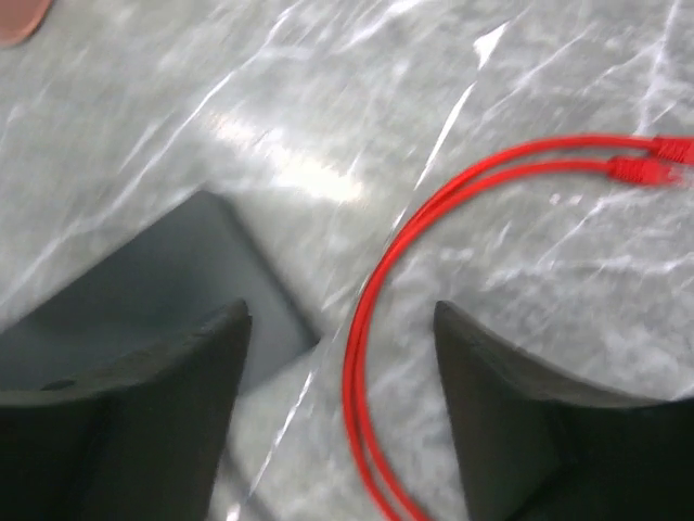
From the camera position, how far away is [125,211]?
24.2 centimetres

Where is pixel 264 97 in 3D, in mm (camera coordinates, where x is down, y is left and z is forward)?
(-89, 50, 235)

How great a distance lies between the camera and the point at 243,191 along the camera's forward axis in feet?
0.780

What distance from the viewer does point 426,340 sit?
0.770 feet

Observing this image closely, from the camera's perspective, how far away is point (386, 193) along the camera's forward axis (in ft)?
0.765

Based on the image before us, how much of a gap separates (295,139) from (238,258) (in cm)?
7.4

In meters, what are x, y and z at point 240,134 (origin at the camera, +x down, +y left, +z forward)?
(-0.069, 0.064, 0.237)

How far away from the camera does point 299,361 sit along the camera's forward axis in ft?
0.785

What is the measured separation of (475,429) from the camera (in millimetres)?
94

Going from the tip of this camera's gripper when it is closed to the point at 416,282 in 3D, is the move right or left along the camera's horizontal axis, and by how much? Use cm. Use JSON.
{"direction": "right", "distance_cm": 3.9}

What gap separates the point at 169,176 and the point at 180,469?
0.615 feet

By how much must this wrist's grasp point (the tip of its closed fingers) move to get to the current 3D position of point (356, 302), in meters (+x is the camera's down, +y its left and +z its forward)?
(0.006, -0.006, 0.087)

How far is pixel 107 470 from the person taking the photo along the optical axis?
0.065 m

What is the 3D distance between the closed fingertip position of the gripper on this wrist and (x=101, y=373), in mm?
79

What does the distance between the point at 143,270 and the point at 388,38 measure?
0.178 metres

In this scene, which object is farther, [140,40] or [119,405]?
[140,40]

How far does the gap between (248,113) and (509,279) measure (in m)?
0.169

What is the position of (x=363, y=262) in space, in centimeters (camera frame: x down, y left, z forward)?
(0.2, -0.5, 23.5)

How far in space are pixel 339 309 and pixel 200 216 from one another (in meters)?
0.088

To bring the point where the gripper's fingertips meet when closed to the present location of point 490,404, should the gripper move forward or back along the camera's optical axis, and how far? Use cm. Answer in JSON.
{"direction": "back", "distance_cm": 6.5}

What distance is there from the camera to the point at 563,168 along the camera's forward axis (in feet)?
0.742

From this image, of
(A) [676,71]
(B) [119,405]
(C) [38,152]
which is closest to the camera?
(B) [119,405]

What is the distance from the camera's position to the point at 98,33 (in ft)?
0.786

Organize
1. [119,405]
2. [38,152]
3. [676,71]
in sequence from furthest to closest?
[38,152] > [676,71] > [119,405]

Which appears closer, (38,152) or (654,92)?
(654,92)

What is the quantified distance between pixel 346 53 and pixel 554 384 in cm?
20.8

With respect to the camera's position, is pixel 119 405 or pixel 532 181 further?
pixel 532 181
